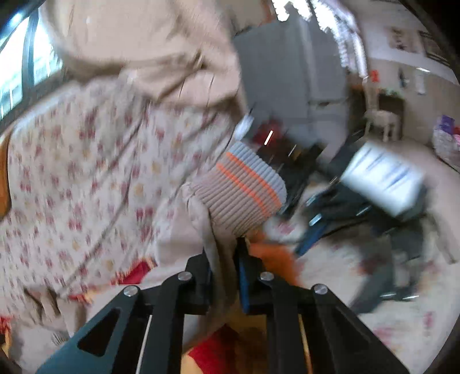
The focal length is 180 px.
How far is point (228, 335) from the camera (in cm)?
13.6
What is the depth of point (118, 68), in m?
0.372
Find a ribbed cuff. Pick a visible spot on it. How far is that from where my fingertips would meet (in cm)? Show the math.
Where the fingertips would meet: at (223, 245), depth: about 12.9 cm
Ribbed cuff: at (241, 192), depth: about 10.5 cm
Forward = object depth - fingertip depth = 10.5 - 12.9 = -2.4 cm
Right of the fingertips: about 1.1 cm
Down from the fingertips: about -3.9 cm
Total distance = sqrt(forward^2 + right^2 + down^2) = sqrt((-2.4)^2 + 1.1^2 + (-3.9)^2) = 4.7 cm
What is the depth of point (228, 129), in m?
0.509
